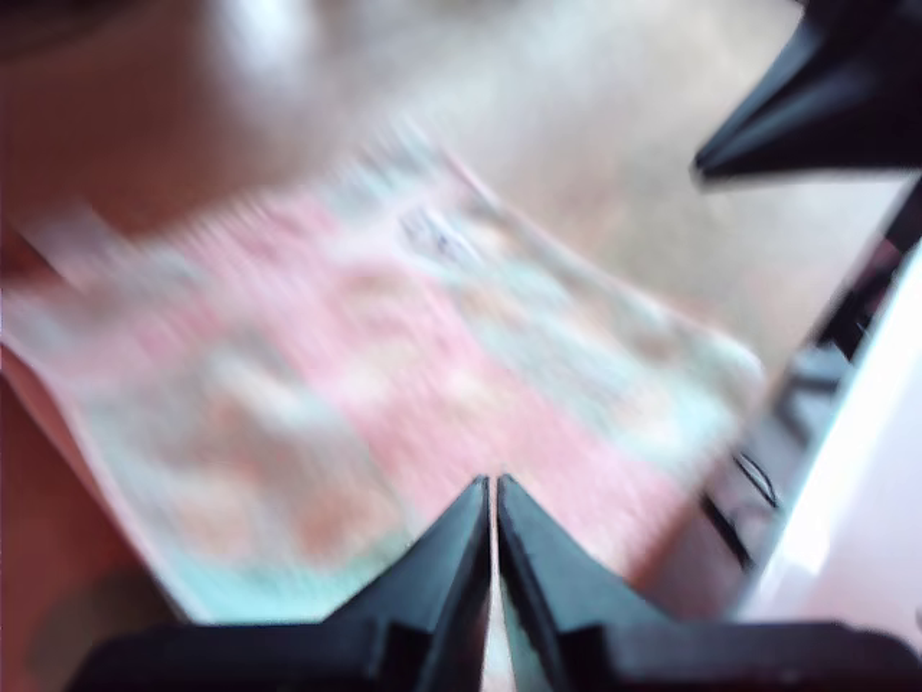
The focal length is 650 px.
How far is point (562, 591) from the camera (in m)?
0.09
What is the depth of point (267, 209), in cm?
31.8
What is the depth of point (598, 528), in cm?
25.6
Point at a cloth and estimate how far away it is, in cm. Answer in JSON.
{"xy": [283, 378], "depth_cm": 26.5}
